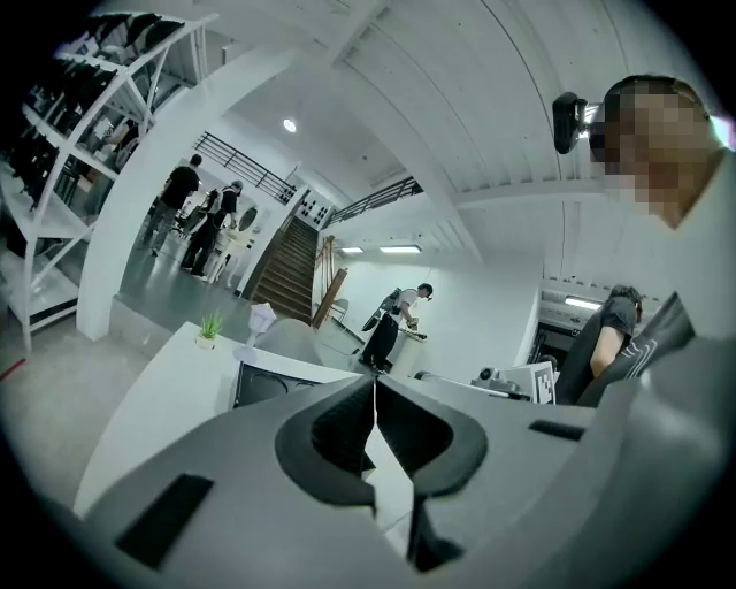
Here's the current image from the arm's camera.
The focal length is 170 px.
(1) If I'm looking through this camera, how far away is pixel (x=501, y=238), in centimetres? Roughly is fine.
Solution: About 211 centimetres
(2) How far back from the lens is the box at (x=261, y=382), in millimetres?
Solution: About 306 millimetres
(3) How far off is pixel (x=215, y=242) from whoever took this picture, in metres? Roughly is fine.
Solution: About 2.09 metres
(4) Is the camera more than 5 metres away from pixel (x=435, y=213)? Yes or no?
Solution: No
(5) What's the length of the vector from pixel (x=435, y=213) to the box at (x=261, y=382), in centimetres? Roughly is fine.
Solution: About 259 centimetres
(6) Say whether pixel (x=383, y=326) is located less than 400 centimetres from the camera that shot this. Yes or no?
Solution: Yes
